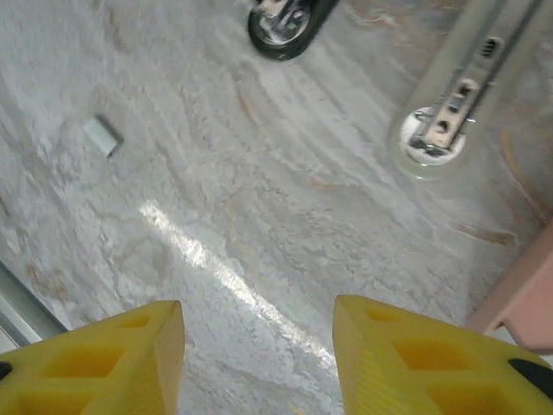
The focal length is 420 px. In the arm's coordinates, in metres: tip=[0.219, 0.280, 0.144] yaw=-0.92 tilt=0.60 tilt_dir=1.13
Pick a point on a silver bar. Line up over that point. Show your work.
Silver bar: pixel (485, 44)
Spot straight below the gripper: (332, 247)
Offset right in the image ≈ 0.071 m
Offset up in the image ≈ 0.088 m
Image right, in the arm's axes = (cos(yaw), sin(yaw)) = (cos(-0.92), sin(-0.92)) = (0.606, -0.796)
Image up, in the arm's axes = (-sin(yaw), cos(yaw)) = (0.796, 0.606)
Move = offset right · image right + offset up · image up = 0.071 · (0.606, -0.796) + 0.088 · (0.796, 0.606) = (0.113, -0.003) m
New position = tip + move = (0.219, 0.280) + (0.113, -0.003) = (0.332, 0.277) m
Length of the move = √(0.113² + (-0.003)²) = 0.113 m
Lined up before moving (within 0.02 m)? 0.113 ≥ 0.02, so no
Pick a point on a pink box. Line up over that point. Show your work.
Pink box: pixel (551, 288)
Spot straight below the gripper: (332, 247)
Offset right in the image ≈ 0.097 m
Offset up in the image ≈ -0.018 m
Image right, in the arm's axes = (cos(yaw), sin(yaw)) = (cos(-0.92), sin(-0.92)) = (0.606, -0.796)
Image up, in the arm's axes = (-sin(yaw), cos(yaw)) = (0.796, 0.606)
Move = offset right · image right + offset up · image up = 0.097 · (0.606, -0.796) + (-0.018) · (0.796, 0.606) = (0.044, -0.088) m
New position = tip + move = (0.219, 0.280) + (0.044, -0.088) = (0.263, 0.192) m
Length of the move = √(0.044² + (-0.088)²) = 0.098 m
Lined up before moving (within 0.02 m)? 0.098 ≥ 0.02, so no
